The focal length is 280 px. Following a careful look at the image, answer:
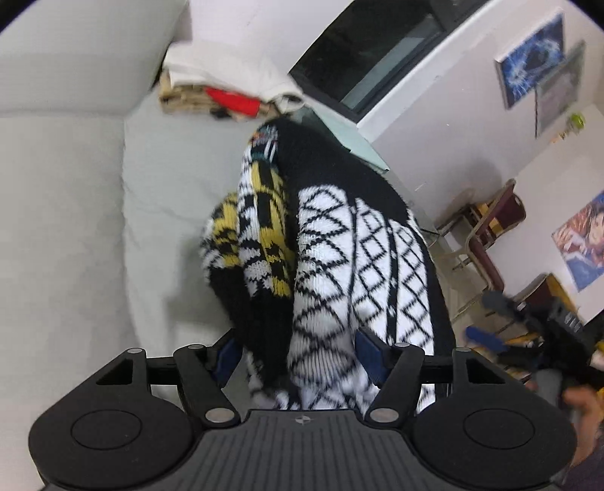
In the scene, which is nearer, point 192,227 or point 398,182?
point 192,227

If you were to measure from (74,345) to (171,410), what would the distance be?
0.618 ft

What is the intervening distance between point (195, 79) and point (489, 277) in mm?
1790

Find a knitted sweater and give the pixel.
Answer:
[340, 242]

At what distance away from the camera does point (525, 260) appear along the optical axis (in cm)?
203.6

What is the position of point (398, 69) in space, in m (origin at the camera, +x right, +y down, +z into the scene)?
(0.374, -0.795, 0.892)

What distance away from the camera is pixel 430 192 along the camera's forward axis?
161.2 centimetres

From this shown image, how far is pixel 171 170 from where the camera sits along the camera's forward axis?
31.8 cm

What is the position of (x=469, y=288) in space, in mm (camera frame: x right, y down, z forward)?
(1411, 199, 2128)

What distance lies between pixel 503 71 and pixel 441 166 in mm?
684

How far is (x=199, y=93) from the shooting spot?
34.9 centimetres

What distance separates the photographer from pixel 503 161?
5.344 feet

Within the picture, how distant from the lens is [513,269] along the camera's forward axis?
2.121 metres

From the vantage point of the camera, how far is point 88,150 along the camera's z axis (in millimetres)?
286

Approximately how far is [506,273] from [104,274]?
9.399ft

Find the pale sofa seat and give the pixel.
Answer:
(76, 227)

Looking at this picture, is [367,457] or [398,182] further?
[398,182]

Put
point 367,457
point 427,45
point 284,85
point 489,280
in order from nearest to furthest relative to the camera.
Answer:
point 367,457 → point 284,85 → point 427,45 → point 489,280

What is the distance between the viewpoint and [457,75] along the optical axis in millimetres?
810
